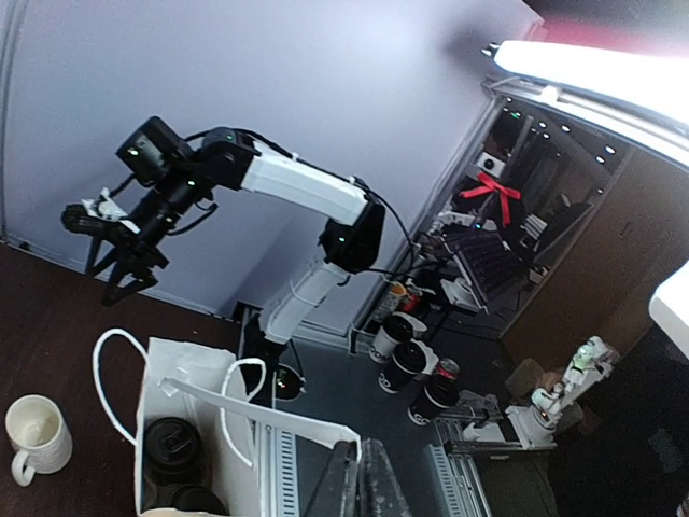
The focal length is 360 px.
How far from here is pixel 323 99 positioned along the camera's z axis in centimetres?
63.5

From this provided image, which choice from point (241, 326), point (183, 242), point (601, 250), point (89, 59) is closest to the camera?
point (89, 59)

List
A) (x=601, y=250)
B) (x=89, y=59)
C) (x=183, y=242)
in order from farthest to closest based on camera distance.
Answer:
(x=601, y=250) → (x=183, y=242) → (x=89, y=59)

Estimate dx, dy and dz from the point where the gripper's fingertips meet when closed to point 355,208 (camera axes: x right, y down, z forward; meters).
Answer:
(0.001, -0.140, 0.419)

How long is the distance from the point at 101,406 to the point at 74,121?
1.884 feet

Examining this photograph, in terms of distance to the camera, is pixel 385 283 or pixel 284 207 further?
pixel 385 283

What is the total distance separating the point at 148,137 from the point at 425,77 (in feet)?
1.69

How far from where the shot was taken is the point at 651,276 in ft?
6.29

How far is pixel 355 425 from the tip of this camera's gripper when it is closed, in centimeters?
70.7

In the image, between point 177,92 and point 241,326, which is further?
point 241,326

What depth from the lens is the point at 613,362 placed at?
762 millimetres

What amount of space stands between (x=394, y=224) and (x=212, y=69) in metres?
0.51

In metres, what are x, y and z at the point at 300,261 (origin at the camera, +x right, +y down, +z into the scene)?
(-0.124, -0.019, 0.841)

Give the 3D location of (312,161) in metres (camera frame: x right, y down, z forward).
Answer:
(-0.083, -0.217, 0.702)

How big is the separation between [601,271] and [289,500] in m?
2.65

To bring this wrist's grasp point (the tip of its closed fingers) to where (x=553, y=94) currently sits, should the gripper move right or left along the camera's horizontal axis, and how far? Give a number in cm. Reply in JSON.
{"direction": "right", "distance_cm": 29.2}

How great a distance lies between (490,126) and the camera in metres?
0.68

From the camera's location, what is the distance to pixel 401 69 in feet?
2.02

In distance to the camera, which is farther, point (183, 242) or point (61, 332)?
point (183, 242)

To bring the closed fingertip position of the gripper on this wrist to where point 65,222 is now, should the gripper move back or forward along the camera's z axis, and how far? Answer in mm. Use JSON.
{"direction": "forward", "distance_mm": 222}

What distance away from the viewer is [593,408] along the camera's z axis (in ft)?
2.82

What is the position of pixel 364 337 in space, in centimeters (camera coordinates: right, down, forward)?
(2.8, 18.5, 97.5)

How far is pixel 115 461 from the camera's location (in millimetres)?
438

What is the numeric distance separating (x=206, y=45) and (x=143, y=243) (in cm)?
41.6

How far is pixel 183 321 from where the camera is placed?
0.75 m

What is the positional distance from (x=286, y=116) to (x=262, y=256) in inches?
12.80

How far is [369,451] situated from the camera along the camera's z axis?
0.08m
